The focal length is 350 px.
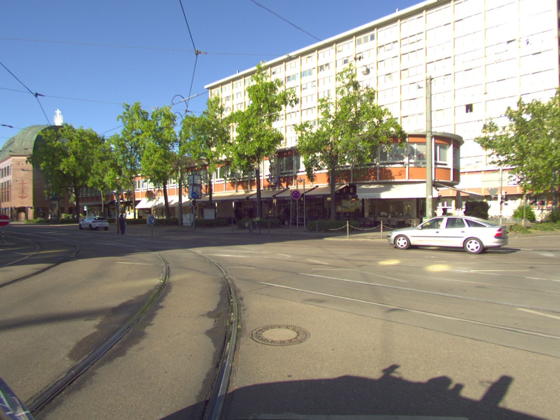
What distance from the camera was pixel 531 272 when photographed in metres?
11.4

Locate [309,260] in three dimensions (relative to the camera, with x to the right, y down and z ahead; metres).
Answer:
(1.38, 2.27, 16.34)

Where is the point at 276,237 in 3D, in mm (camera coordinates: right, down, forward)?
(-374, 2524, 32971)

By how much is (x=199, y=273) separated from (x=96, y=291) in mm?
3945

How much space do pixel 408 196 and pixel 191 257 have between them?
19.1 meters

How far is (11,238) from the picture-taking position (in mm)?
17622

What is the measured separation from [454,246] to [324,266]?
497cm

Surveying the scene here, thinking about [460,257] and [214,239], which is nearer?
[460,257]

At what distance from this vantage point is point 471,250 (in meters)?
13.1

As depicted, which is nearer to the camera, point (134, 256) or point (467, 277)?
point (467, 277)

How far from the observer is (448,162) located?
103ft

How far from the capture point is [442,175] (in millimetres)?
30658

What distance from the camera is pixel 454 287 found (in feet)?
30.4

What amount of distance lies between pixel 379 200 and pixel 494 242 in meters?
16.4

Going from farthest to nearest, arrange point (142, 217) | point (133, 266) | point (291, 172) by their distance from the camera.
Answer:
point (142, 217)
point (291, 172)
point (133, 266)

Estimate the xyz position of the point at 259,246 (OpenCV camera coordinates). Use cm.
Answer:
(-150, 264, 2585)

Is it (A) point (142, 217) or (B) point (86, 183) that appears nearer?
(A) point (142, 217)

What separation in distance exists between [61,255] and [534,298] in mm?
25019

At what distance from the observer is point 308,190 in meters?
30.3

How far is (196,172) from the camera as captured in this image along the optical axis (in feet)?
134

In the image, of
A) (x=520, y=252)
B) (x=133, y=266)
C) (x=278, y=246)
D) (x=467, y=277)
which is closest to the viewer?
(x=467, y=277)

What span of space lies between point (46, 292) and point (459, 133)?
206ft

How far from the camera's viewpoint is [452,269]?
12.5m
